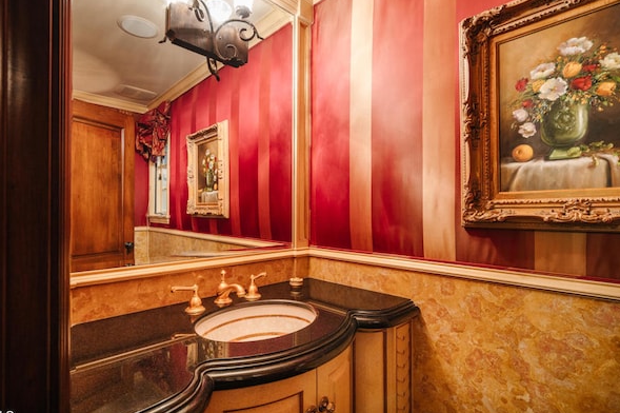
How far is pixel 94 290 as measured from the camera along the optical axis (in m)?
1.02

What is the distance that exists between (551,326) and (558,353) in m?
0.08

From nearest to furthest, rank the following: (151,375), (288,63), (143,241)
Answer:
(151,375) < (143,241) < (288,63)

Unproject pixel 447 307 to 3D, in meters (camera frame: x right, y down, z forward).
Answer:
(0.54, 0.40, 1.19)

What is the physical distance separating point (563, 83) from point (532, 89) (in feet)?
0.26

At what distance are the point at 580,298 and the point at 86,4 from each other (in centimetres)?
182

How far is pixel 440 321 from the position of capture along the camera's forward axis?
121 cm

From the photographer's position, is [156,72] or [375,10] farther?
[375,10]

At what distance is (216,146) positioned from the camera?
1.43 meters

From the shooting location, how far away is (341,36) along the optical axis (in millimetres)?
1588

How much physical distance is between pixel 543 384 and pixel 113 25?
6.15 ft

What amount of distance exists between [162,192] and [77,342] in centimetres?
60

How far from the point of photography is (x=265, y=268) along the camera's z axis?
1.51 m

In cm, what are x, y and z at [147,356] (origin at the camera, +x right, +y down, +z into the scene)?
(-44, 41, 81)

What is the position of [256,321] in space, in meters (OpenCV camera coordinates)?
(-0.22, 0.47, 1.23)

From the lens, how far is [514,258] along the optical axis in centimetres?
105

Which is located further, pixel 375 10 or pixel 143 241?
pixel 375 10

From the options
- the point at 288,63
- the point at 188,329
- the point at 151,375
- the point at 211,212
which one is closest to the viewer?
the point at 151,375

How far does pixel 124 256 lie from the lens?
110cm

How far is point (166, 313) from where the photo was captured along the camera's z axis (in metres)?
1.11

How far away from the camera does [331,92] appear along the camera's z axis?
1.63m

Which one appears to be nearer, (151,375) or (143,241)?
(151,375)

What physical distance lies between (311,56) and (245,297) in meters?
1.35
